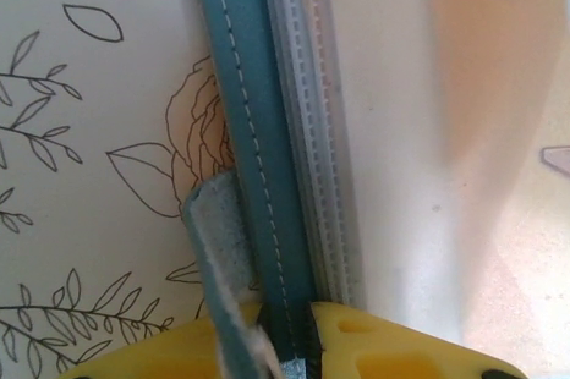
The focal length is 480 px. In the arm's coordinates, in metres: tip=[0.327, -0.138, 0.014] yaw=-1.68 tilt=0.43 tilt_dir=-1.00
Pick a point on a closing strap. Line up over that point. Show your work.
Closing strap: pixel (215, 270)
Spot straight below the gripper: (287, 323)
Gap right in the picture ≈ -0.015 m
Gap up in the picture ≈ 0.015 m
Picture right, in the arm's axes = (cos(yaw), sin(yaw)) = (cos(-1.68), sin(-1.68)) = (-0.109, -0.994)
Picture up, in the arm's axes = (-sin(yaw), cos(yaw)) = (0.994, -0.109)
Move = gap right * picture right + gap up * picture up = -0.015 * (-0.109, -0.994) + 0.015 * (0.994, -0.109) = (0.017, 0.013) m
New position = tip + move = (0.327, -0.138) + (0.017, 0.013) = (0.344, -0.125) m
Distance to move = sqrt(0.017^2 + 0.013^2) = 0.021 m
Already lined up (within 0.02 m)? 0.021 >= 0.02, so no
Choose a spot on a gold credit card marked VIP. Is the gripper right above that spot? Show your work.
Gold credit card marked VIP: pixel (531, 160)
Spot straight below the gripper: (287, 323)
Gap right in the picture ≈ 0.041 m
Gap up in the picture ≈ 0.032 m
Picture right, in the arm's axes = (cos(yaw), sin(yaw)) = (cos(-1.68), sin(-1.68)) = (-0.109, -0.994)
Picture up, in the arm's axes = (-sin(yaw), cos(yaw)) = (0.994, -0.109)
Move = gap right * picture right + gap up * picture up = 0.041 * (-0.109, -0.994) + 0.032 * (0.994, -0.109) = (0.027, -0.044) m
New position = tip + move = (0.327, -0.138) + (0.027, -0.044) = (0.354, -0.182) m
Distance to move = sqrt(0.027^2 + (-0.044)^2) = 0.052 m
Lined up (within 0.02 m)? 0.052 >= 0.02, so no
